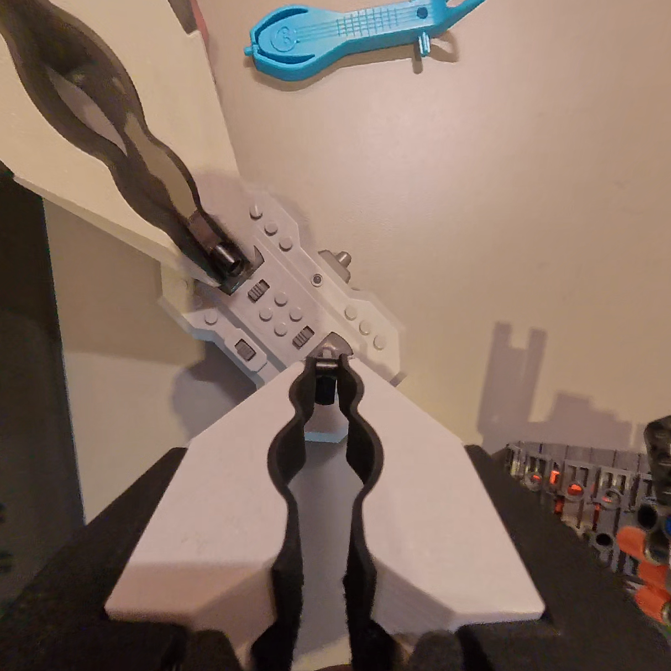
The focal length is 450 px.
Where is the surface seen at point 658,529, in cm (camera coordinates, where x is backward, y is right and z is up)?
(-10.8, 8.2, -5.1)

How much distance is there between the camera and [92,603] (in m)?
0.058

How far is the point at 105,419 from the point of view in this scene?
0.660ft

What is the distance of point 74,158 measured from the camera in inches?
5.18

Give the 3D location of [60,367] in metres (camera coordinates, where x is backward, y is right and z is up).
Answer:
(-0.199, -0.125, -0.018)

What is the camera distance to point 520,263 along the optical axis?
0.712ft

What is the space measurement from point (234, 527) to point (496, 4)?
0.249 m

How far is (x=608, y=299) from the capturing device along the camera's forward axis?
0.218m

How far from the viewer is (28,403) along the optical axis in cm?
18.5

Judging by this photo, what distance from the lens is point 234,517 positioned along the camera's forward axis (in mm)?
73

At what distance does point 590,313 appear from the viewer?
0.217 meters

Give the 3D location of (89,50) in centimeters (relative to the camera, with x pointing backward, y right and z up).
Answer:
(-15.9, -8.0, 8.7)

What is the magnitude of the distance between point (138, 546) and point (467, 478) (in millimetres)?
60

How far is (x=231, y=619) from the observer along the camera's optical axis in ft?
0.196
